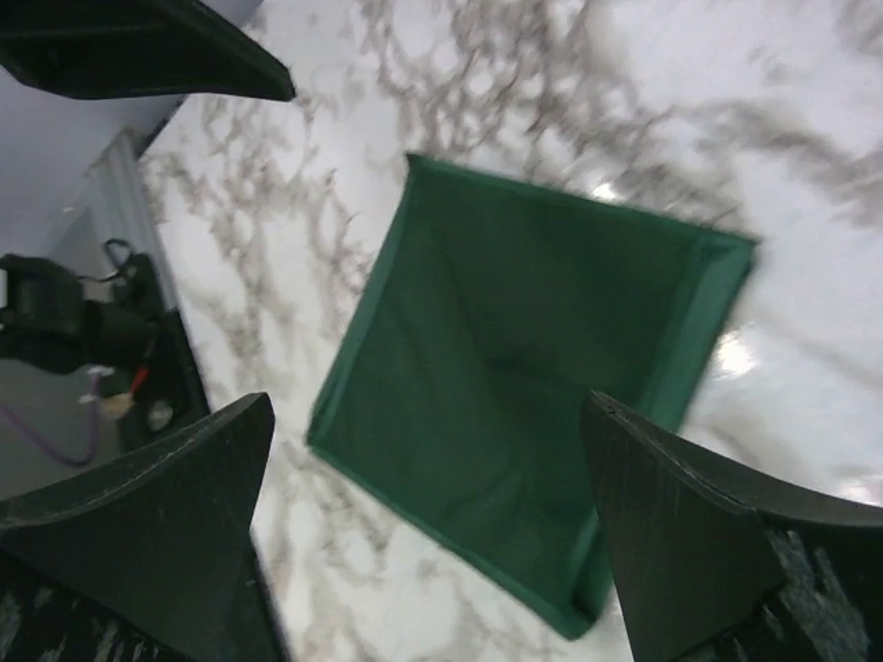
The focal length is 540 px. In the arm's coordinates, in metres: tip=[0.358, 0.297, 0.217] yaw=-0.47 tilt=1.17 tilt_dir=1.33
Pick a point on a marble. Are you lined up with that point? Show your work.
Marble: at (731, 116)
Spot straight below the gripper: (597, 436)
Gap right in the picture ~ 0.093 m
Gap up in the picture ~ 0.174 m
Picture right, in the arm's axes = (cos(yaw), sin(yaw)) = (cos(-0.47), sin(-0.47)) = (0.892, -0.453)
Picture up, in the arm's axes = (-sin(yaw), cos(yaw)) = (0.453, 0.892)
Move = gap right * picture right + gap up * picture up = 0.093 * (0.892, -0.453) + 0.174 * (0.453, 0.892) = (0.162, 0.113) m
Target = tip + move = (0.358, 0.297) + (0.162, 0.113) = (0.520, 0.410) m
Length of the move = sqrt(0.162**2 + 0.113**2) = 0.198 m
Lined up (within 0.02 m)? 0.198 >= 0.02, so no
